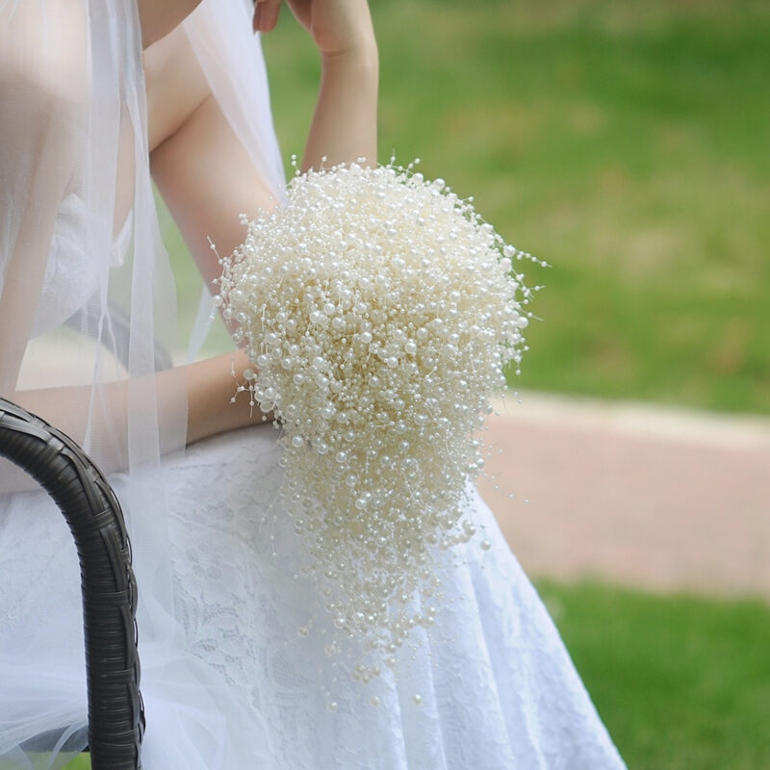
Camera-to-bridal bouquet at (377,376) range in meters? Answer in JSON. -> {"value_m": 1.30}
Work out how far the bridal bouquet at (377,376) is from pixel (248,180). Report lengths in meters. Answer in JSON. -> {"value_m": 0.43}
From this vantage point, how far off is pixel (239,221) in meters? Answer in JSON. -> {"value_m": 1.63}
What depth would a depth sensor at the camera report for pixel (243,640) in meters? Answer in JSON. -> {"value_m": 1.39}
